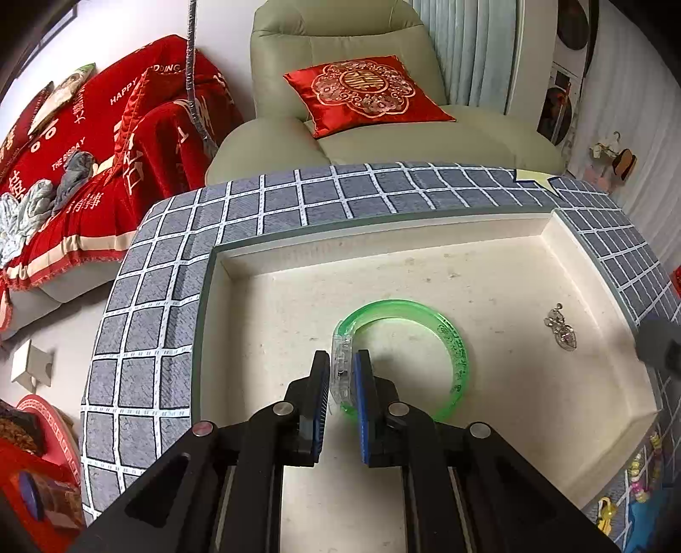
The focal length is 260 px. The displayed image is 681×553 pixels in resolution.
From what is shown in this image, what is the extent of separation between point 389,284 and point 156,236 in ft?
0.771

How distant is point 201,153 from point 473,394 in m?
0.726

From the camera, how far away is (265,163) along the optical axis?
427 millimetres

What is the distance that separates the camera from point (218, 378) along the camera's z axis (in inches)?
4.92

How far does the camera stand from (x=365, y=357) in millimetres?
112

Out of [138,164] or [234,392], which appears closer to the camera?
[234,392]

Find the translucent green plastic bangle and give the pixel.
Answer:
(442, 335)

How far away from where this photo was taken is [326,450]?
0.113 m

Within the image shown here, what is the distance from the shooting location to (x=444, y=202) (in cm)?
23.3

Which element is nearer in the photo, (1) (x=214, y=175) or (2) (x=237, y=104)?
(1) (x=214, y=175)

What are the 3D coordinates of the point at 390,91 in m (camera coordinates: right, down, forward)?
(0.138, -0.583, 0.594)

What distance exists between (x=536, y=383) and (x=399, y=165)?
260 mm

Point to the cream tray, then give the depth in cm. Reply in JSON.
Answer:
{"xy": [425, 251], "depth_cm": 18.8}

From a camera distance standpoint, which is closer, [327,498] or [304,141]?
[327,498]

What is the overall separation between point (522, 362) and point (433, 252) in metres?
0.101

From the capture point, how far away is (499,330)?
0.147 m

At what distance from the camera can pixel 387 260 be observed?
0.184 metres

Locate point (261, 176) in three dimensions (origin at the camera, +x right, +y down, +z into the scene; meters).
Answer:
(-0.094, -0.130, 0.268)

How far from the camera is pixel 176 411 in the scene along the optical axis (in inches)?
4.96
